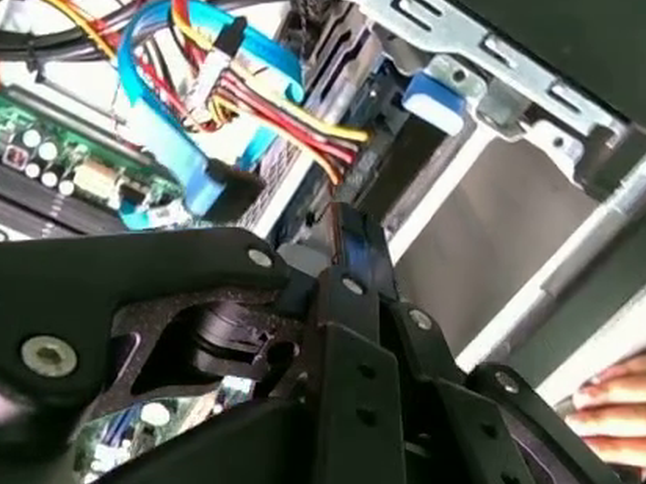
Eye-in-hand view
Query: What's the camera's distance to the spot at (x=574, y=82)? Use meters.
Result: 0.158 meters
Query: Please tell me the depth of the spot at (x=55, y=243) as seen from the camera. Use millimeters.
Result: 88 millimeters
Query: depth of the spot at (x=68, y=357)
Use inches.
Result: 2.8 inches
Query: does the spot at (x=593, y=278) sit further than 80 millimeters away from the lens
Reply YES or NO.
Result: YES
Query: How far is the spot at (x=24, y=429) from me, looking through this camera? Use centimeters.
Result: 6.5 centimeters
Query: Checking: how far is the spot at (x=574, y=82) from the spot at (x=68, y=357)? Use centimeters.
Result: 13.7 centimeters
